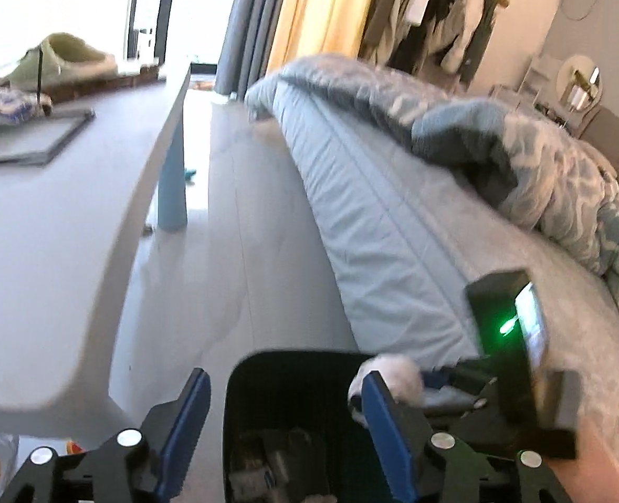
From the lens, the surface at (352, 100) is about 574 mm away.
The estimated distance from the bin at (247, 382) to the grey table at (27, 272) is 283 mm.
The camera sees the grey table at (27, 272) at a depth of 142 mm.
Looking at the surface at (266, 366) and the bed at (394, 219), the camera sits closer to the surface at (266, 366).
